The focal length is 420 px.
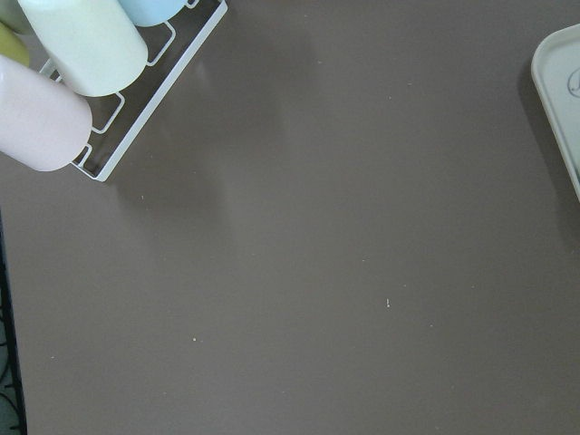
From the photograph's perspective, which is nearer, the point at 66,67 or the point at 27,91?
the point at 27,91

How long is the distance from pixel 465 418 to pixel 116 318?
336 millimetres

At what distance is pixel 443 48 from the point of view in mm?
406

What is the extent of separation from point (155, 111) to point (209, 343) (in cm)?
23.9

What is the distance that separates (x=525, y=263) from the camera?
14.85 inches

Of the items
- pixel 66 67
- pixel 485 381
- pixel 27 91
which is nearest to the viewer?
pixel 27 91

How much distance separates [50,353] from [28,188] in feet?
0.560

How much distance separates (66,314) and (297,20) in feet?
1.230

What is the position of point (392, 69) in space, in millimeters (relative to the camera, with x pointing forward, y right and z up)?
(409, 99, 146)

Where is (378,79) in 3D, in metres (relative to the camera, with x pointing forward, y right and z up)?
(0.410, 0.085, 0.137)

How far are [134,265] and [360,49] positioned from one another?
308mm

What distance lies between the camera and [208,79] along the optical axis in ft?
1.410

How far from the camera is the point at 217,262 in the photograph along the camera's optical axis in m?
0.409

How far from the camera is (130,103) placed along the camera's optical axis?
1.431 ft

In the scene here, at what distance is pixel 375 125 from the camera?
0.406m

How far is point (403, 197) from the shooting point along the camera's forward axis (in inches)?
15.57

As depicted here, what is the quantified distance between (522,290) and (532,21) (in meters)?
0.254

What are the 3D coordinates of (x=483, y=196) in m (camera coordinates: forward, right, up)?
(0.387, 0.177, 0.022)

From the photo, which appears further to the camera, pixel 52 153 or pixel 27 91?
pixel 52 153

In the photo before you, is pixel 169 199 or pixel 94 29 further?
pixel 169 199

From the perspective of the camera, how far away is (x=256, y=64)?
1.397 ft

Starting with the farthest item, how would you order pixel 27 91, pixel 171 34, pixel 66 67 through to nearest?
pixel 171 34 → pixel 66 67 → pixel 27 91

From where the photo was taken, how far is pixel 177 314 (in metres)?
0.407
